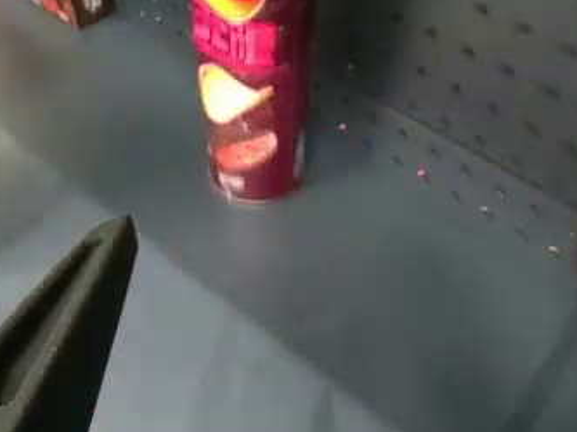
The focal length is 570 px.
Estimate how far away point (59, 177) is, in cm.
39.6
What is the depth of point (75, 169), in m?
0.401
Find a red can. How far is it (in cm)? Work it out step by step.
Position in the image: (248, 70)
Endpoints: (196, 72), (309, 72)
Size in pixels = 309 - 196 = 113 px
True size ≈ 6.5 cm
Depth = focal length · true size / size in pixels = 570 · 6.5 / 113 = 32.8 cm
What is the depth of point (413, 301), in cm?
37.5
